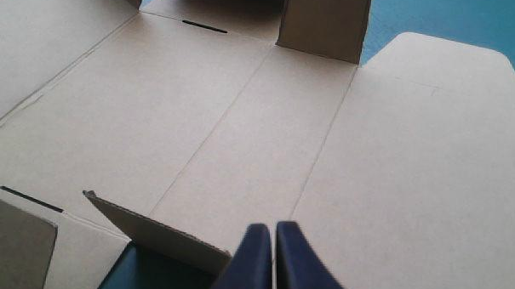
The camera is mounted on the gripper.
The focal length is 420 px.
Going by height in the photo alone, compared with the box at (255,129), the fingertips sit lower.
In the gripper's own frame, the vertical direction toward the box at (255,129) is down.
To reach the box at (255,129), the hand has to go left.
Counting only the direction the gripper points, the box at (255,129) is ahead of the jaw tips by 0.266 m.
